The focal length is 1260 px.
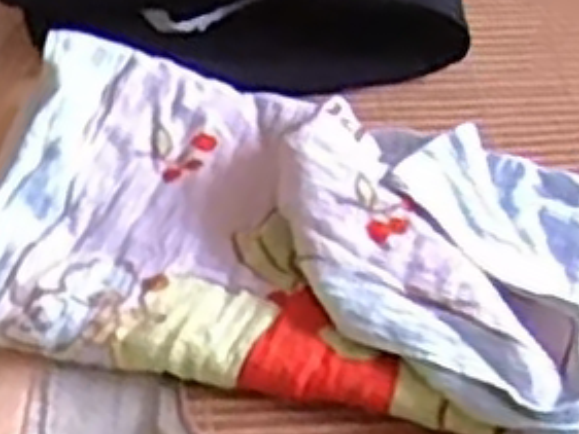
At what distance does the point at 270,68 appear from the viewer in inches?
29.66

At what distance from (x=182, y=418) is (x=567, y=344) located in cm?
17.7

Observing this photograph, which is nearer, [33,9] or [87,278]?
[87,278]

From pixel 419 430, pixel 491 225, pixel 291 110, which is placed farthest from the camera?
pixel 291 110

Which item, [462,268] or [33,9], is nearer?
[462,268]

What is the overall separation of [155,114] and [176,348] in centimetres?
16.3

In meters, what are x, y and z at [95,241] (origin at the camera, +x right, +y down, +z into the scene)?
(-0.093, 0.012, 0.607)

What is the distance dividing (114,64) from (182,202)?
102 mm

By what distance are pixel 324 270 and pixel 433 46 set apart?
0.216 metres

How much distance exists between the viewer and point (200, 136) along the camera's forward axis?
0.670 metres

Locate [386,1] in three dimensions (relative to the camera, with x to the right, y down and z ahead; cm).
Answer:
(5.7, -12.7, 73.6)

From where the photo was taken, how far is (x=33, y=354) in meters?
0.578

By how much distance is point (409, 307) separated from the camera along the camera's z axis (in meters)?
0.565

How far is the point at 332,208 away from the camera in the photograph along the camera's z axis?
60.0 centimetres

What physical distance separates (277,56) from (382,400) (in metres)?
0.274

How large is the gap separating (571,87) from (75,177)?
0.301m

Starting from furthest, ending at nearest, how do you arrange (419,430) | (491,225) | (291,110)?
(291,110) > (491,225) > (419,430)

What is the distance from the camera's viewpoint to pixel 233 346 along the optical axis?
1.850ft

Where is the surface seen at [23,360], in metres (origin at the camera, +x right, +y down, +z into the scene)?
(-0.121, 0.066, 0.578)

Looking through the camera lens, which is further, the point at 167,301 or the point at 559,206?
the point at 559,206

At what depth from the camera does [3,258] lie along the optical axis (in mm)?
599

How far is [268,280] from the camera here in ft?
1.961

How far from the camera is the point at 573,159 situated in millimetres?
689
